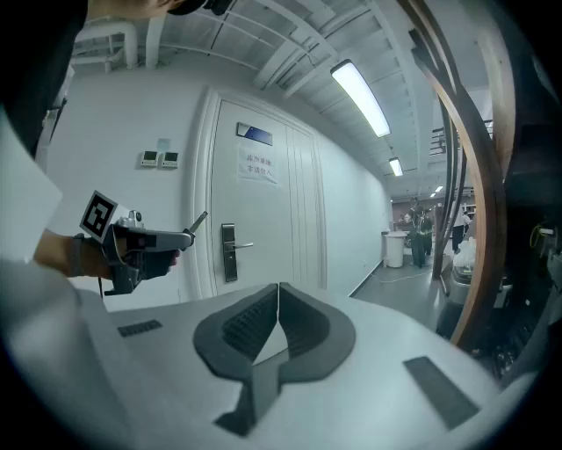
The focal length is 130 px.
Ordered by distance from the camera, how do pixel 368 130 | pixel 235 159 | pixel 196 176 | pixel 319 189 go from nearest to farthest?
1. pixel 196 176
2. pixel 235 159
3. pixel 319 189
4. pixel 368 130

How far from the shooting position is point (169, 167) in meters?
0.541

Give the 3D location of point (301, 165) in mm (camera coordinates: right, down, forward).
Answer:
(180, -495, 1123)

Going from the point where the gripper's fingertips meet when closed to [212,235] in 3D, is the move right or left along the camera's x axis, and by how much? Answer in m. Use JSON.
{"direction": "left", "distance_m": 0.374}

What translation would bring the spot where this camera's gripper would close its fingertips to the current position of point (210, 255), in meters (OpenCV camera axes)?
(-0.385, 0.135, 0.563)

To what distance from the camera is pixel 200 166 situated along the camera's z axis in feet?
2.071

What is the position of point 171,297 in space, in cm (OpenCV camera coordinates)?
(-55.7, 38.8, 50.3)

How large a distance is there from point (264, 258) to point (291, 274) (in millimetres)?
283

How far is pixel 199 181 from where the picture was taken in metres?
0.630

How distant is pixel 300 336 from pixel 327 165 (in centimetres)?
154.9

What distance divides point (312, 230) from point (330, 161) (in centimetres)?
87.1

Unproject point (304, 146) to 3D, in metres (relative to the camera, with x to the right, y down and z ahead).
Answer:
(0.219, -0.717, 1.163)

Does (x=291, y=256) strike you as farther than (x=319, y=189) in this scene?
No

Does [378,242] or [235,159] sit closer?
[235,159]

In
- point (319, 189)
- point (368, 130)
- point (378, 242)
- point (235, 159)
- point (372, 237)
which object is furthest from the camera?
point (378, 242)

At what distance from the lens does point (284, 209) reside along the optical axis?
98.9 cm

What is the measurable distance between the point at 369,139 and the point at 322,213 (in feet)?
6.124

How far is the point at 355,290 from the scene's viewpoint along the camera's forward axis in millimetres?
1720

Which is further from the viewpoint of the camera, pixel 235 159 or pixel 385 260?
pixel 385 260

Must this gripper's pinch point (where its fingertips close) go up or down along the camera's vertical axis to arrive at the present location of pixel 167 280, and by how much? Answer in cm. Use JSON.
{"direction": "down", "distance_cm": 24.3}

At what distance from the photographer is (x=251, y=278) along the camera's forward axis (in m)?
0.811

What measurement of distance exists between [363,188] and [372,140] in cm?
90.4

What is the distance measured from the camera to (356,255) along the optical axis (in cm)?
171.0

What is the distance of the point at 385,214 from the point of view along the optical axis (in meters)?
2.974

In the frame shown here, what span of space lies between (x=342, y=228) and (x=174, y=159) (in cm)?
165.2

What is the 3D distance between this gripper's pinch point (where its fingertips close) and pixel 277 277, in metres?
0.900

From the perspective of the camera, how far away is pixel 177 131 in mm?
548
